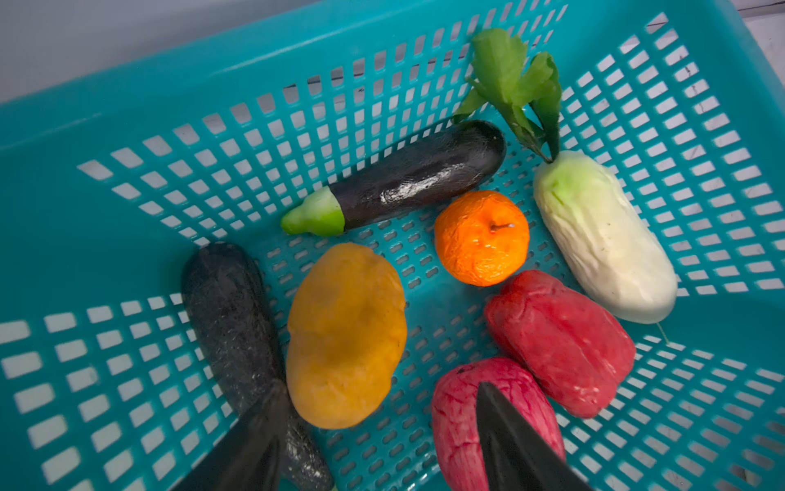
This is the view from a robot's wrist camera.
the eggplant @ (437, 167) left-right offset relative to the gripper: 0.034 meters to the right
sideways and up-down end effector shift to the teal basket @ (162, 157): 0.085 meters to the left; 0.067 meters up
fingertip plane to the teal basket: 0.049 meters
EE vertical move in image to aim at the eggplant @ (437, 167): up
